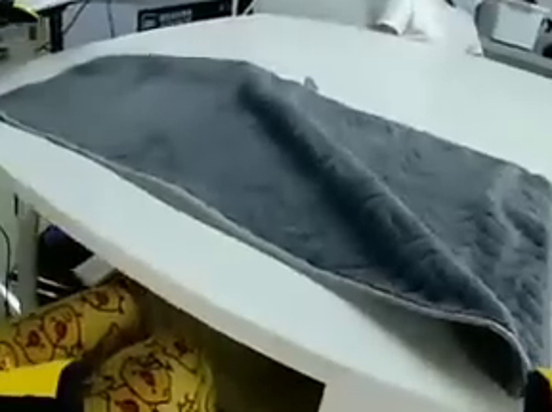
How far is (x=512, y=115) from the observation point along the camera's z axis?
1.933 ft

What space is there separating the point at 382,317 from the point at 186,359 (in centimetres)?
36.5

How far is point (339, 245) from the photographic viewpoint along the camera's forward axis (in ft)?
0.894

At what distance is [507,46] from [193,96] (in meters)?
2.212

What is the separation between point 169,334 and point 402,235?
414 mm

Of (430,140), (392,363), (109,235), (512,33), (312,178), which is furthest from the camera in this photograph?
(512,33)

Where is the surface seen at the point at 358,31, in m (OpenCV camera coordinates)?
(0.259, -0.560, 1.184)

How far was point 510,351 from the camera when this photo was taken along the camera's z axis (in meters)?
0.183

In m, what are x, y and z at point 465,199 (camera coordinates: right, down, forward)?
(0.165, -0.004, 0.325)

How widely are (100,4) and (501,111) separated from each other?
2.578 metres

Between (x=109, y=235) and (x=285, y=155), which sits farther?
(x=285, y=155)

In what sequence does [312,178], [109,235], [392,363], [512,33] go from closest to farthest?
1. [392,363]
2. [109,235]
3. [312,178]
4. [512,33]

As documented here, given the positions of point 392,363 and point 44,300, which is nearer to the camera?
point 392,363

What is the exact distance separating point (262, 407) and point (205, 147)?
31.49 inches

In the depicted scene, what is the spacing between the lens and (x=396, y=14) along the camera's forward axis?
142.9 cm

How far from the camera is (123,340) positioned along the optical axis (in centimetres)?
54.0

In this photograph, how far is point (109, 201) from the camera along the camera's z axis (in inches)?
12.38

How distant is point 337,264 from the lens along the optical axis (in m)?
0.259

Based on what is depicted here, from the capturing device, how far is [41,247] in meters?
1.104

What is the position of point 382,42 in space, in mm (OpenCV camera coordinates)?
(300, -462, 1042)

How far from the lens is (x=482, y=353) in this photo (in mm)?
203

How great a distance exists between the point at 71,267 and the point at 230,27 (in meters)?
0.905

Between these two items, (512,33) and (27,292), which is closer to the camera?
(27,292)
